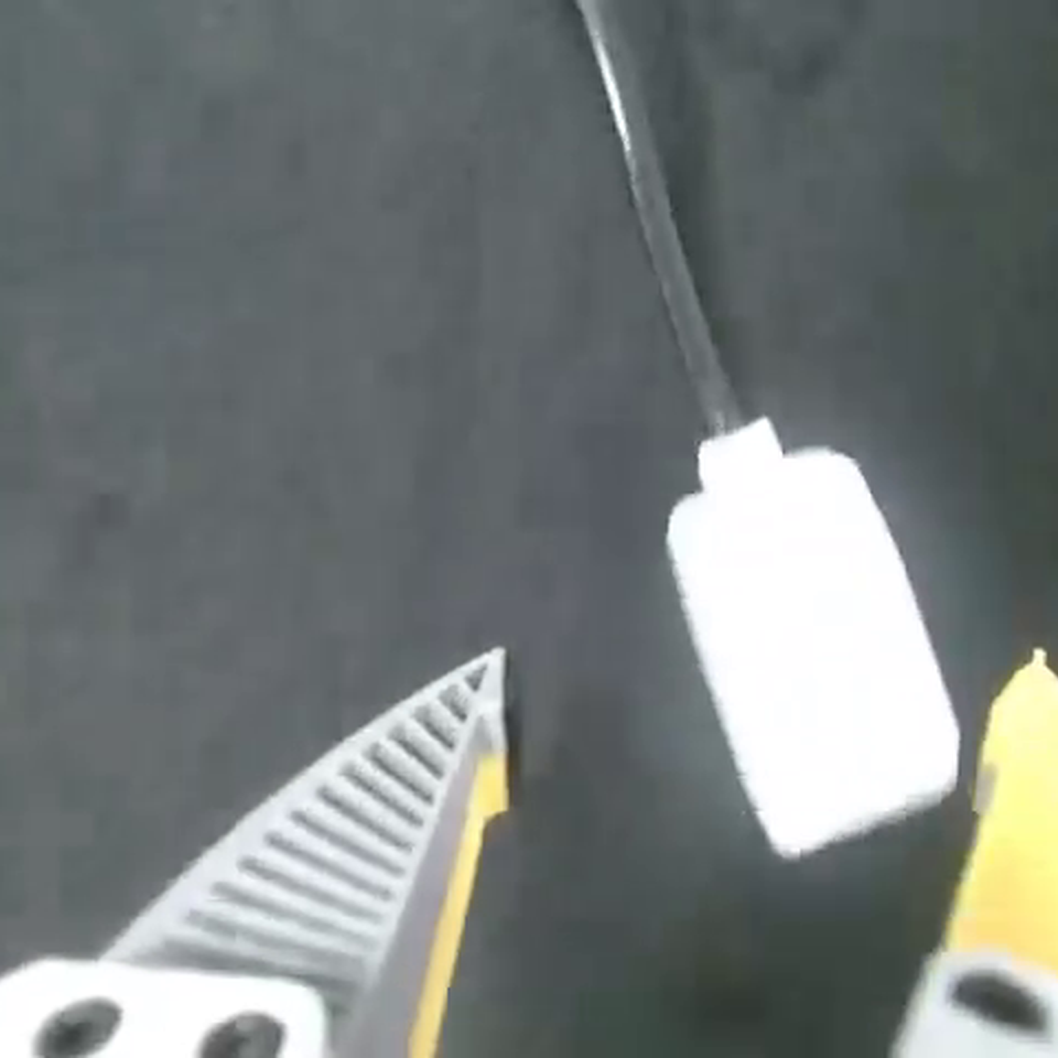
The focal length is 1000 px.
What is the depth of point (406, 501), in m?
0.151
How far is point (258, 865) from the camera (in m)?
0.091
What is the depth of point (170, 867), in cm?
16.0
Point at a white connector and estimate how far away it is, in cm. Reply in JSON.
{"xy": [816, 655], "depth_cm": 14.1}
